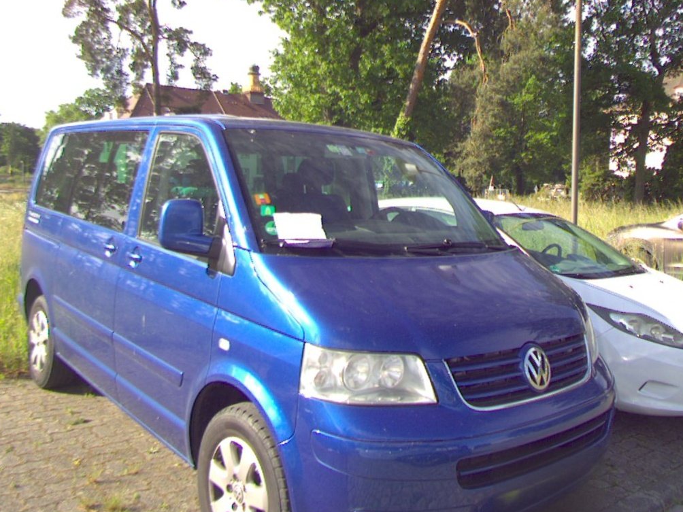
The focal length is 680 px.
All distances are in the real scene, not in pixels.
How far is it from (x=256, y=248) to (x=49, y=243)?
272 centimetres

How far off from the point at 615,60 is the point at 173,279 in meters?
37.1

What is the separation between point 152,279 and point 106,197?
100 centimetres

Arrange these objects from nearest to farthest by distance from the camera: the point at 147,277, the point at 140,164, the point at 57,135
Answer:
the point at 147,277 < the point at 140,164 < the point at 57,135

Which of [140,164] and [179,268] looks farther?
[140,164]

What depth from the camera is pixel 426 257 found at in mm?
2988

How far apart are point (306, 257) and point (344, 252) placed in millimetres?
171

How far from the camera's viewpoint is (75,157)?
4.81 m

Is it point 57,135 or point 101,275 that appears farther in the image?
point 57,135

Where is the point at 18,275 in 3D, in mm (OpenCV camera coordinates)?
(-2737, 149, 5933)

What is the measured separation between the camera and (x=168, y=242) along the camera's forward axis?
2.97m

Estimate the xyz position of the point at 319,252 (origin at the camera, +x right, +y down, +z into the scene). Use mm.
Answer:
(-91, -18, 2871)

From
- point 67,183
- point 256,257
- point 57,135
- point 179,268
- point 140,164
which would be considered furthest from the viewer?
point 57,135

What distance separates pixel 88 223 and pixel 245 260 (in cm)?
198

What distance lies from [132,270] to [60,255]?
1.26 meters

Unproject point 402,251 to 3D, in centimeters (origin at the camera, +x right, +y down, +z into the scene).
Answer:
(26, -2, 290)

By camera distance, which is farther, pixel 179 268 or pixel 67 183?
pixel 67 183

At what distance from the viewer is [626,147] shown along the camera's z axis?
4553 centimetres

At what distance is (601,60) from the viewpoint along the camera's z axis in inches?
1440

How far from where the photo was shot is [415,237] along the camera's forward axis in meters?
3.24

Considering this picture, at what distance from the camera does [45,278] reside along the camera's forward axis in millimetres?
5072

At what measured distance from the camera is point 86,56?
4446cm

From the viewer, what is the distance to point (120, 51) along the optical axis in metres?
45.9
